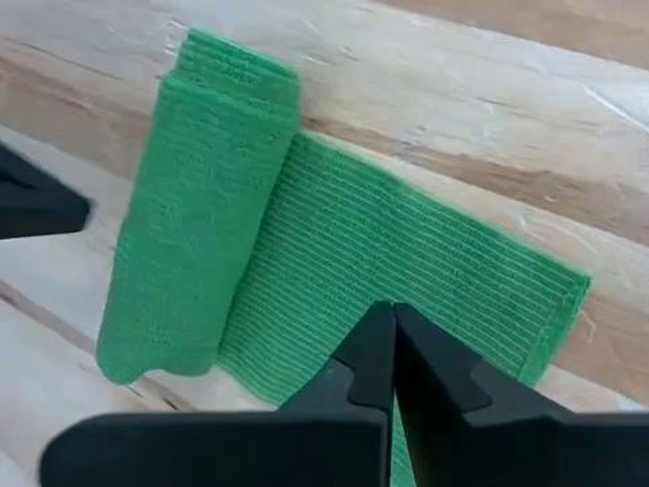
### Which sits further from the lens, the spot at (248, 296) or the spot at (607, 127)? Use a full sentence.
As for the spot at (607, 127) and the spot at (248, 296), the farther away is the spot at (248, 296).

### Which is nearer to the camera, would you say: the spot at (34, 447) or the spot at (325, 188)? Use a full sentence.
Of the spot at (325, 188) and the spot at (34, 447), the one nearer the lens is the spot at (325, 188).

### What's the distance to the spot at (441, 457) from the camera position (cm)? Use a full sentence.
The camera sees the spot at (441, 457) at a depth of 6.5 cm.

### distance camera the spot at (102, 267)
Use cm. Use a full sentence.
Relative to the camera, the spot at (102, 267) sits at a depth of 20.2 cm.

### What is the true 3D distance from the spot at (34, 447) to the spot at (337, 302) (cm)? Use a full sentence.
In the real scene, the spot at (34, 447) and the spot at (337, 302) are separated by 20.2 cm, point to point.

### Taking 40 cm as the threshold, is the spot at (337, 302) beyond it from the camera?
no

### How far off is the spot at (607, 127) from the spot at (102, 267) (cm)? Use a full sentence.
The vector from the spot at (102, 267) to the spot at (607, 127) has a length of 20.2 cm.

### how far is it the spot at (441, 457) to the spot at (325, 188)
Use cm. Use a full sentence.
Measured in 3D, the distance from the spot at (441, 457) to the spot at (325, 188) is 10.2 cm.

